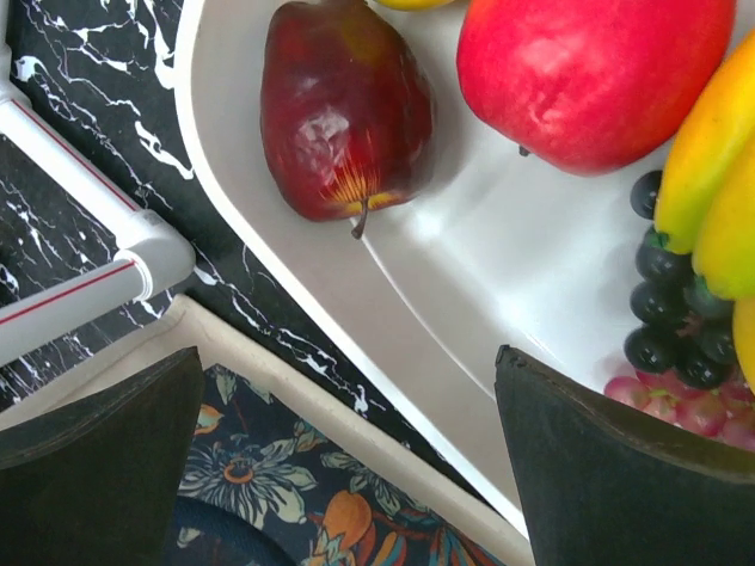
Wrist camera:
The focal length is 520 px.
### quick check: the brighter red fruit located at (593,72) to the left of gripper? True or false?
False.

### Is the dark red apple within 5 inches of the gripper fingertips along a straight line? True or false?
True.

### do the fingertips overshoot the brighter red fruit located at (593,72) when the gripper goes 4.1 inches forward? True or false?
True.

